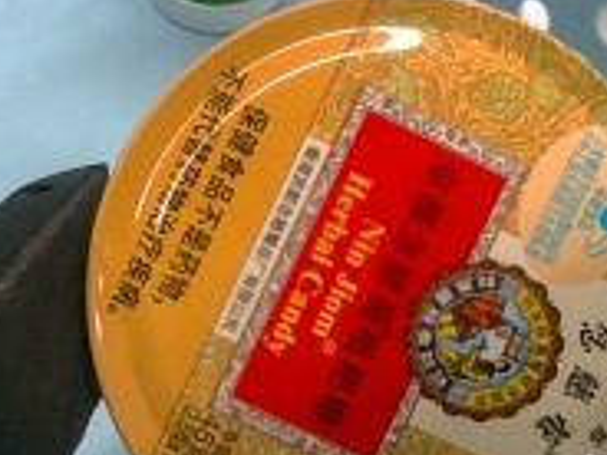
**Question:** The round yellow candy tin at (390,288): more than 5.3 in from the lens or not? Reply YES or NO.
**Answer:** NO

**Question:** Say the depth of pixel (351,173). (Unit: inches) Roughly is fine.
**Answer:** about 3 in

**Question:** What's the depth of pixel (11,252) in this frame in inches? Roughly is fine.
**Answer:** about 3 in

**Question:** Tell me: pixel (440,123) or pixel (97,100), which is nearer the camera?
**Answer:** pixel (440,123)

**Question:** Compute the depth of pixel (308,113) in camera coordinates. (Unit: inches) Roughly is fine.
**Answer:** about 3 in

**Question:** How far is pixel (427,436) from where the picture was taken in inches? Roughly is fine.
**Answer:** about 3 in

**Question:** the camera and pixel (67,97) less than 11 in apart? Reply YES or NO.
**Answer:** YES

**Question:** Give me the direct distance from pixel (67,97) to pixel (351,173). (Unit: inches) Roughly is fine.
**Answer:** about 6 in

